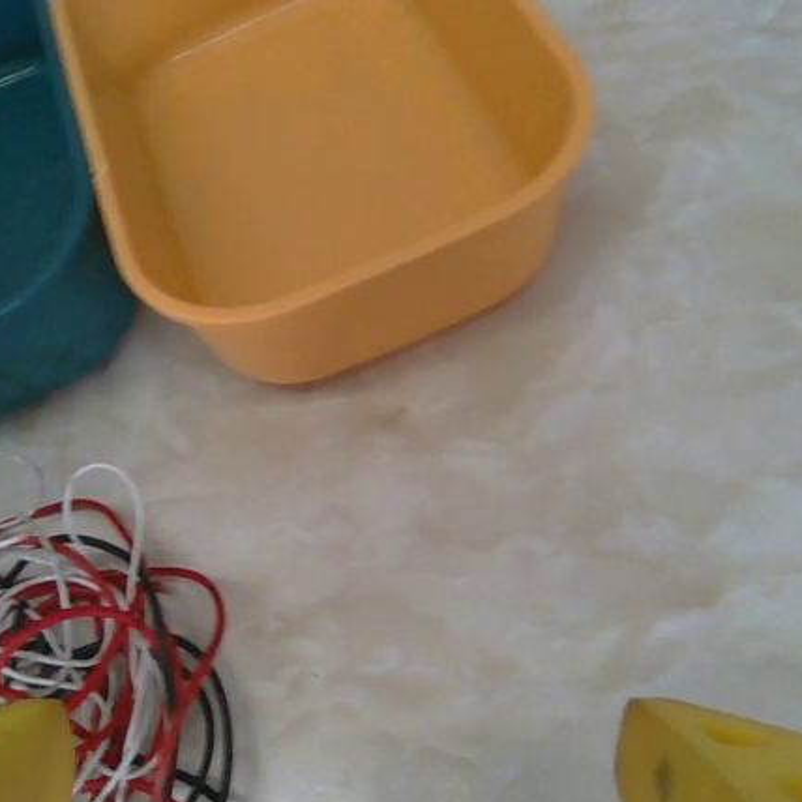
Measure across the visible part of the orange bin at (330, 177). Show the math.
Actual size ≈ 15.6 cm
Edge pixels: (98, 192), (561, 192)
Size in the image = 561 - 98 = 463 px
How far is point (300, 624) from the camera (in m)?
0.248
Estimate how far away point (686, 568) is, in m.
0.229
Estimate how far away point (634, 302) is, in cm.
27.0
